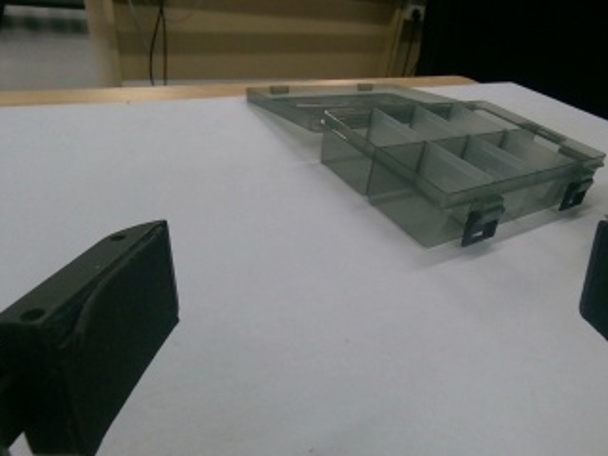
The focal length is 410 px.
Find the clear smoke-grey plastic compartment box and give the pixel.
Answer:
(458,168)

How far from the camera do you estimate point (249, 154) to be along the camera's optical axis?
331mm

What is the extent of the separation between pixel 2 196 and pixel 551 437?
305mm

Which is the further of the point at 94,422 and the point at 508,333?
the point at 508,333

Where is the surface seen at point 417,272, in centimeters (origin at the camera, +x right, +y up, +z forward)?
(6.6, -2.6, 23.5)

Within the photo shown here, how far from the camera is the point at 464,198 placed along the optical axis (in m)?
0.235

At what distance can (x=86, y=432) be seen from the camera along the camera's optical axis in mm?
64

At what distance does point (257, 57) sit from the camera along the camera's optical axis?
162.6 centimetres

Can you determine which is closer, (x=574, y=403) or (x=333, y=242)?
(x=574, y=403)

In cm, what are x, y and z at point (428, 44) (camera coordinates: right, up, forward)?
(48.2, 70.8, 155.5)

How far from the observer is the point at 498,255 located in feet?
0.846

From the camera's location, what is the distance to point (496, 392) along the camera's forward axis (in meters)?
0.173

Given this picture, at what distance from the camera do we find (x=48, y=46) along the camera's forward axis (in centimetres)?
279.9

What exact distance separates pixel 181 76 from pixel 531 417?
5.287ft

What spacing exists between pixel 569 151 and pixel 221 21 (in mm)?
1441

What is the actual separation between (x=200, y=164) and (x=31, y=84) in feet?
8.100

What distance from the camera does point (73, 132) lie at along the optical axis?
326 millimetres

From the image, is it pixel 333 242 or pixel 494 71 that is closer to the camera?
pixel 333 242
